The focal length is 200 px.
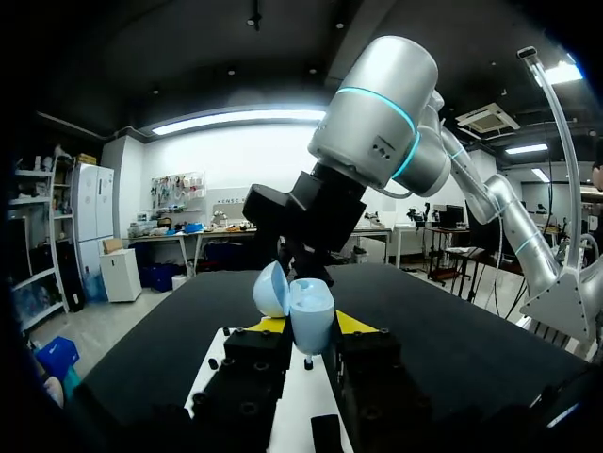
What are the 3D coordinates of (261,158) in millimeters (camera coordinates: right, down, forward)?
(-852, -1257, 2888)

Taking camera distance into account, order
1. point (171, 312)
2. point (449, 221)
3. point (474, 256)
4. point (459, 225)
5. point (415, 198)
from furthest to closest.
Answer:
point (415, 198), point (459, 225), point (449, 221), point (474, 256), point (171, 312)

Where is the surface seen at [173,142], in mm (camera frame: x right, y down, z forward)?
(-2545, -1719, 2596)

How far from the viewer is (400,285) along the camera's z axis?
19.21 inches

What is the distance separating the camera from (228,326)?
305 millimetres

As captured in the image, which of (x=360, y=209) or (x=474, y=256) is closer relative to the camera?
(x=360, y=209)

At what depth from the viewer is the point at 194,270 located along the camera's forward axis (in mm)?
2311

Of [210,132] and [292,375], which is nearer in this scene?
[292,375]

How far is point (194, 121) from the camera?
2.255 m

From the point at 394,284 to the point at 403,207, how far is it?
3.108 m

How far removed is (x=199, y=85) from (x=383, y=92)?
11.523 ft

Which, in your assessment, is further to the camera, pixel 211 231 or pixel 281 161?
pixel 281 161

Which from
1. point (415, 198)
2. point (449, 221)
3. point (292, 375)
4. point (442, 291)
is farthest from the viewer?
point (415, 198)

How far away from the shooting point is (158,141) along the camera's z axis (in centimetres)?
253.5

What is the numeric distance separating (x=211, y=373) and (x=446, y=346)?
1.066ft

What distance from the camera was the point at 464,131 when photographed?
2504mm

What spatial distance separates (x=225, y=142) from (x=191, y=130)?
770mm

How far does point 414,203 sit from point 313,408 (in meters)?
3.681

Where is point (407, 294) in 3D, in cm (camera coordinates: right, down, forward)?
(21.9, 13.6, 42.4)

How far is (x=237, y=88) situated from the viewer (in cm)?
230.5

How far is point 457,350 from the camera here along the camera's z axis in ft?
0.658

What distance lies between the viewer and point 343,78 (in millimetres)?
2231

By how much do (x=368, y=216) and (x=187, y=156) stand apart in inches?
121.11
